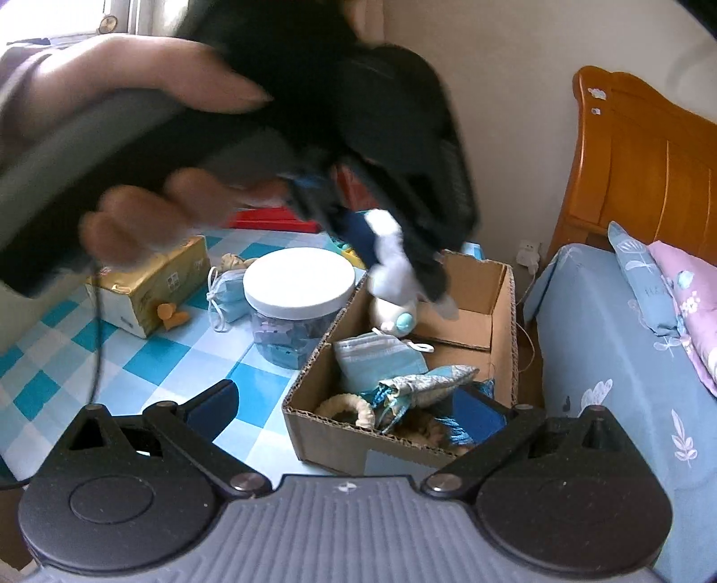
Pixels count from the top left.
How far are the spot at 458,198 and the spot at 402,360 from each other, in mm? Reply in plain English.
In the real scene, the spot at 458,198 and the spot at 402,360 are separated by 176 mm, point to point.
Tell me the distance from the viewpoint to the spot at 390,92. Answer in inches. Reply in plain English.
The depth of the spot at 390,92 is 3.3 in.
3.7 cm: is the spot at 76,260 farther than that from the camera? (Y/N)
Y
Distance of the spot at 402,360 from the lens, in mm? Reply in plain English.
In camera coordinates, the spot at 402,360 has a depth of 265 mm.
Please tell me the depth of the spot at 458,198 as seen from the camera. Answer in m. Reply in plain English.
Measured from the camera, the spot at 458,198 is 0.109 m away.
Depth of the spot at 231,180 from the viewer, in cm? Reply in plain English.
Seen from the camera, the spot at 231,180 lies at a depth of 10.3 cm.
